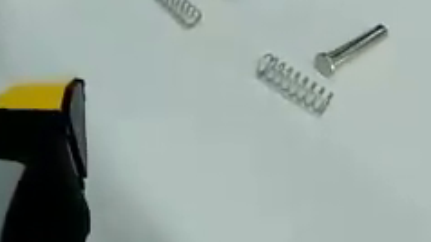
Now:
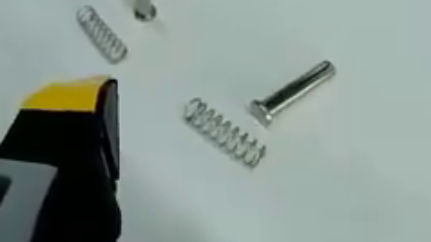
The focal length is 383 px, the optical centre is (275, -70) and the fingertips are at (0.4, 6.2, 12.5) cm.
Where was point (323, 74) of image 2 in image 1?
[378, 33]
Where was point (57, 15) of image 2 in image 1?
out of view
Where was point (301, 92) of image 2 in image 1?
[360, 46]
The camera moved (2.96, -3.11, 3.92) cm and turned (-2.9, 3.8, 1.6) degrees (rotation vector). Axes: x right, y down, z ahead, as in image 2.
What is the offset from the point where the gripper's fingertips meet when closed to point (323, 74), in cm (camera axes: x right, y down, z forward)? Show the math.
Same point in image 1: (378, 33)
Lens distortion: small
With the camera's turn undone = (378, 33) rotated by (2.9, -3.8, -1.6) degrees = (353, 9)
Parallax in y = 9 − 74 = -65 px
Pixels from centre = 9 − (-70) = 79 px
Depth = (focal length × move down − pixels from centre × move ahead) ÷ parallax = (383 × (-3.11) − 79 × 3.92) ÷ (-65) = (-1191.13 − 309.68) ÷ (-65) = -1500.81 ÷ (-65) = 23.1 cm
Right of the camera ≈ 3.1 cm
Down from the camera ≈ 9.3 cm
From the fingertips = (right, down, depth) − fingertips = (3.1, 9.3, 23.1) − (0.4, 6.2, 12.5) = (2.7, 3.1, 10.6) cm
Would closing now pinch that exact spot? no
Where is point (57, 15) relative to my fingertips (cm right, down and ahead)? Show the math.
Same point in image 1: out of view, so can't triangulate
Depth by eye ≈ 26.8 cm
Right of the camera ≈ -17.7 cm
Down from the camera ≈ 6.9 cm
From the fingertips = (right, down, depth) − fingertips = (-17.7, 6.9, 26.8) − (0.4, 6.2, 12.5) = (-18.1, 0.7, 14.3) cm
Would closing now pinch that exact spot? no
